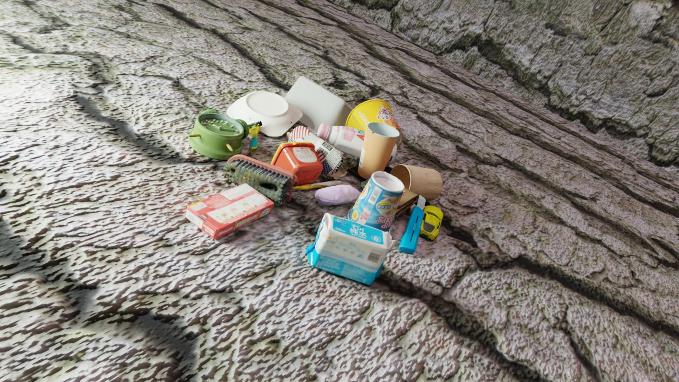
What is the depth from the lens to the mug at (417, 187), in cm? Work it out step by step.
Opposite edges: (390, 173), (440, 173)
True span parallel to the image plane ≈ 11.6 cm
Span in pixels = 440 - 390 = 50 px
Focal length ≈ 490 px
Depth = focal length · true span / span in pixels = 490 · 11.6 / 50 = 113.7 cm
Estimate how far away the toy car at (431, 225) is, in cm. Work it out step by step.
Opposite edges: (435, 206), (426, 238)
True span parallel to the image plane ≈ 7.4 cm
Span in pixels = √((435 - 426)² + (238 - 206)²) = 33 px
Depth = focal length · true span / span in pixels = 490 · 7.4 / 33 = 109.9 cm
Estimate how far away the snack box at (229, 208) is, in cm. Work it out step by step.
Opposite edges: (196, 225), (262, 194)
True span parallel to the image plane ≈ 13.0 cm
Span in pixels = √((262 - 196)² + (225 - 194)²) = 73 px
Depth = focal length · true span / span in pixels = 490 · 13.0 / 73 = 87.3 cm
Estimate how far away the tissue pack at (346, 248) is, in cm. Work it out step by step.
Opposite edges: (307, 247), (380, 271)
True span parallel to the image plane ≈ 13.4 cm
Span in pixels = √((380 - 307)² + (271 - 247)²) = 77 px
Depth = focal length · true span / span in pixels = 490 · 13.4 / 77 = 85.3 cm
